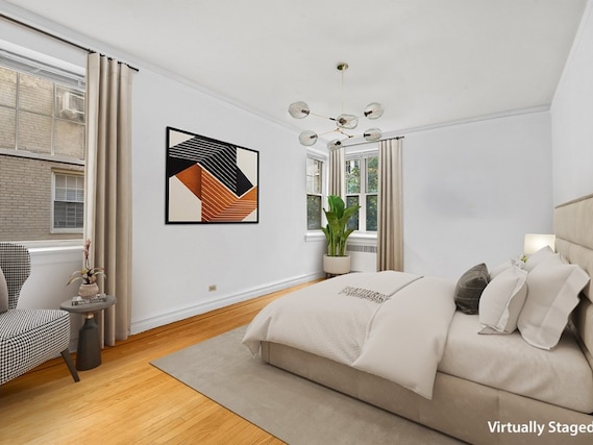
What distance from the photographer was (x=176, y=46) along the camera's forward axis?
108 inches

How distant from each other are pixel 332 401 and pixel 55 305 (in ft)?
7.56

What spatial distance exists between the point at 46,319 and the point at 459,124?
17.7 ft

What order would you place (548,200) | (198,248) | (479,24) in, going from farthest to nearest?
1. (548,200)
2. (198,248)
3. (479,24)

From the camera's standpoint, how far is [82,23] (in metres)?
2.43

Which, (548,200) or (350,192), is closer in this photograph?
(548,200)

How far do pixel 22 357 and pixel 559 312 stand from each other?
2.80 m

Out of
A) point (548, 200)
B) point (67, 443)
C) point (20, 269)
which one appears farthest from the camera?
point (548, 200)

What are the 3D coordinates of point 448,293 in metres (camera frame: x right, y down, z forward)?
(1.14, 0.53, 2.40)

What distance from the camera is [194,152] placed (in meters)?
3.52

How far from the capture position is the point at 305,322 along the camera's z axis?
6.99ft

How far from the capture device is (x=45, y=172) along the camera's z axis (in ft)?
8.48

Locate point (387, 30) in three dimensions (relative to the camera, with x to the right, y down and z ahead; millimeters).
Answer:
(720, -1535, 2535)

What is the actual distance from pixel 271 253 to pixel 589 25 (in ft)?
12.9

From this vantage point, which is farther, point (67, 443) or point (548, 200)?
point (548, 200)

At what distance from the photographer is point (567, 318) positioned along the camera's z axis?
1.55 meters

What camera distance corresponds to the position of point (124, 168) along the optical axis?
9.18ft

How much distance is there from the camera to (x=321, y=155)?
613 cm

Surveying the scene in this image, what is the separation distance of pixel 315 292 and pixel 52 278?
2.13 meters

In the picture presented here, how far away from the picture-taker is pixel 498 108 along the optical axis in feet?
14.3

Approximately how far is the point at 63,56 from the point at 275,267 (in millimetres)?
3485

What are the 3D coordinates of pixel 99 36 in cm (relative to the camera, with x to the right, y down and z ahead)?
(-170, -160, 262)

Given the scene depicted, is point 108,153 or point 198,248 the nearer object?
point 108,153
